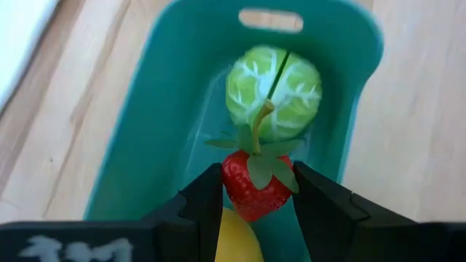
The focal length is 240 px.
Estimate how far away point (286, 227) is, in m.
0.140
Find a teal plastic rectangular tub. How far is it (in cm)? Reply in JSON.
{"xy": [173, 116], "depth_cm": 14.2}
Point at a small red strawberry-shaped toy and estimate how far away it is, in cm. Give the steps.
Position in the image: (259, 181)
Opposite edges: (239, 132), (285, 201)
Apparent size = √((285 - 239)² + (201 - 132)²) = 83 px
Physical size ≈ 3.4 cm
Depth = focal length · physical size / apparent size = 240 · 3.4 / 83 = 9.8 cm
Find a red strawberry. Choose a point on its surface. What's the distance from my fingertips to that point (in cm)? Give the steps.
Where the fingertips would meet: pixel (257, 172), depth ≈ 10.9 cm
Red strawberry: pixel (256, 202), depth ≈ 9.5 cm
Ahead = object depth - fingertip depth = 9.5 - 10.9 = -1.4 cm
Right of the fingertips ≈ -0.2 cm
Down from the fingertips ≈ 1.0 cm
Total distance = √(ahead² + right² + down²) = √((-1.4)² + (-0.2)² + 1.0²) = 1.7 cm
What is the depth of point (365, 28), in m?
0.096
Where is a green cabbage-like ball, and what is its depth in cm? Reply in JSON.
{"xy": [296, 94], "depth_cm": 11.5}
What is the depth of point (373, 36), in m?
0.094
